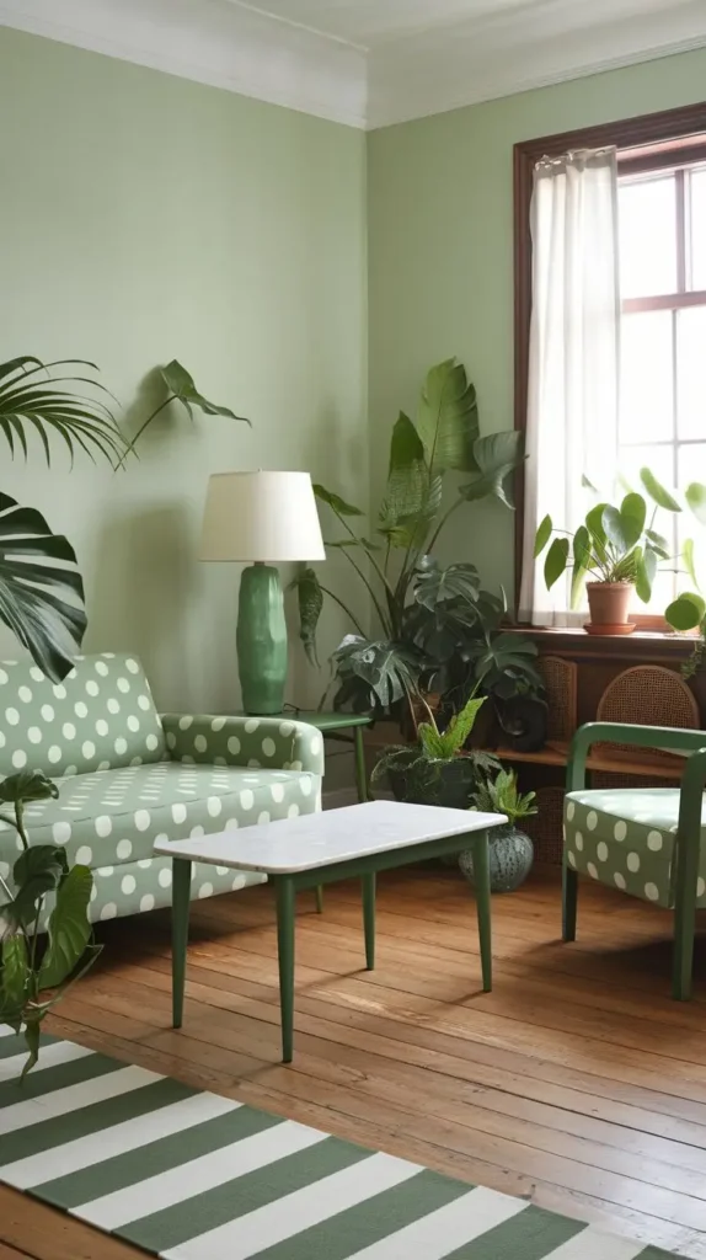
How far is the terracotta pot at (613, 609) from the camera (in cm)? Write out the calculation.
Edges: (608, 582), (608, 636)
Physical span ~ 18.7 cm
Span in the image = 636 - 582 = 54 px
Focal length ~ 1410 px
Distance = focal length * physical span / span in the image = 1410 * 18.7 / 54 = 488.3 cm
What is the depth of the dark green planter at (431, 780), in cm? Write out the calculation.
Edges: (390, 790), (475, 782)
Physical span ~ 29.9 cm
Span in the image = sqrt((475 - 390)**2 + (790 - 782)**2) = 85 px
Distance = focal length * physical span / span in the image = 1410 * 29.9 / 85 = 496.0 cm
